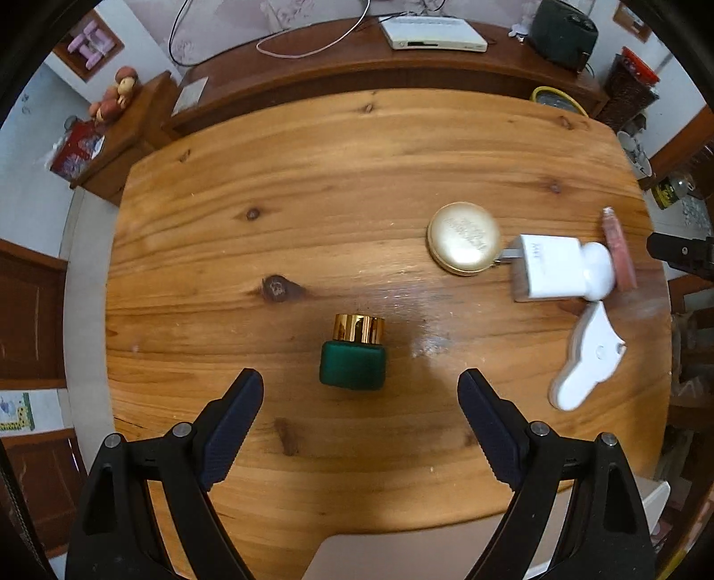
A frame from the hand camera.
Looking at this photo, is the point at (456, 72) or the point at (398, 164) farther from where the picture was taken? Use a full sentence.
Seen from the camera, of the point at (456, 72) and the point at (398, 164) the further one is the point at (456, 72).

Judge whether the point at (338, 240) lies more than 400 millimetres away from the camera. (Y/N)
N

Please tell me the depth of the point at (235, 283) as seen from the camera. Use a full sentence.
The point at (235, 283) appears at a camera distance of 199 millimetres.

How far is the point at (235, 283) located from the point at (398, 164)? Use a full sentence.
The point at (235, 283) and the point at (398, 164) are 160 millimetres apart.

